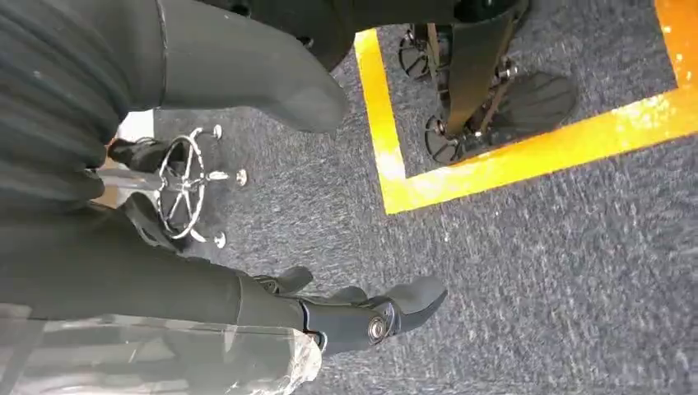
Which one is deeper in the image, the spot at <671, 295> or the spot at <276, 157>? Reply in plain English.

My answer is the spot at <276, 157>.

Is the spot at <639, 369> nearer than 100 cm to the camera or not?

Yes

What's the camera depth reading for the spot at <401, 118> in cm? Reply in plain English.

70.8 cm, roughly.

camera to the spot at <258, 254> distance pls
Answer in cm. Reply in plain English.

About 94.3 cm from the camera.

Based on this photo, what's the distance between the spot at <221, 249> and the spot at <401, 118> in cm? Reply in plain English.

Estimated: 66.1 cm.

Determine whether the spot at <258, 195> is located at a distance greater than 200 cm from the camera.

No

